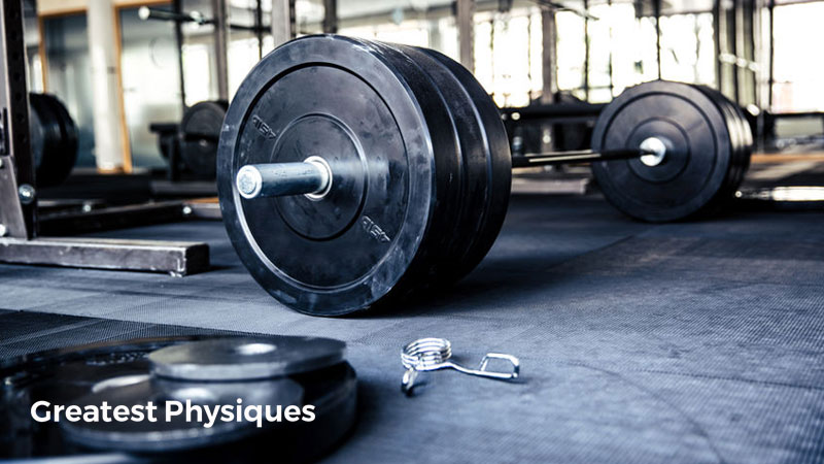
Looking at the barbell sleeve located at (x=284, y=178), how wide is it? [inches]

That'd be about 2.0 inches.

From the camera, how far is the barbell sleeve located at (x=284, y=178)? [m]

I'd estimate 2.044 metres.

